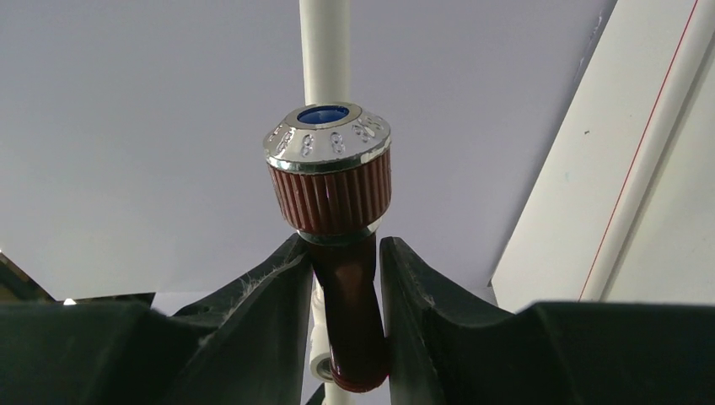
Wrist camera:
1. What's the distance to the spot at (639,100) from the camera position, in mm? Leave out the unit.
455
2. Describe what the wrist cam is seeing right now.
Two black gripper fingers are around a dark red-brown shaft with a ribbed, silver-capped head, in front of a white pole and a plain pale grey surface.
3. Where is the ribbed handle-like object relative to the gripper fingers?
Its lower shaft is between the two black fingers, with the ribbed head sticking up above them.
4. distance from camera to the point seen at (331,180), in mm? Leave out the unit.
87
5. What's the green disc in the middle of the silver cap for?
The disc in the middle of the silver cap is blue, not green, and its purpose isn't clear from the photo.
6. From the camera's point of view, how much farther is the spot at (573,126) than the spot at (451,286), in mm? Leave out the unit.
505
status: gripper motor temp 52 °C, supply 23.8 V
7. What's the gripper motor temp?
The gripper motor is at 52 °C.
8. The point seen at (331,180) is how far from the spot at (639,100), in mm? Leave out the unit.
532
